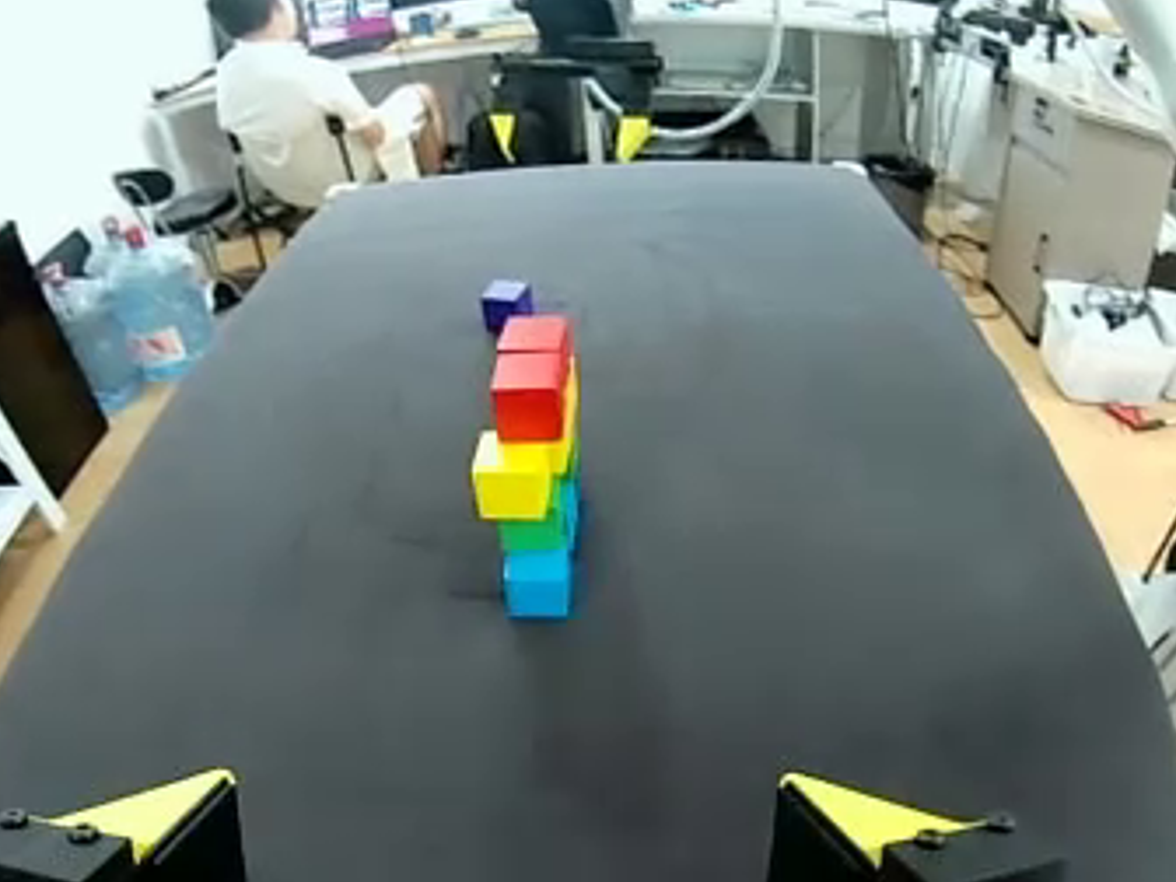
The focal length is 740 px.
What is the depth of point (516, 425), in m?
0.334
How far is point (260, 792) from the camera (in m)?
0.322
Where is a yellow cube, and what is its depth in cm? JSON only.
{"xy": [512, 481], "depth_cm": 33.0}
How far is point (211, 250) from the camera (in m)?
2.404
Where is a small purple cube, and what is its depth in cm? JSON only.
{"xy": [505, 299], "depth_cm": 55.8}
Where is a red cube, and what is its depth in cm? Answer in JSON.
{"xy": [533, 376], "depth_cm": 32.9}
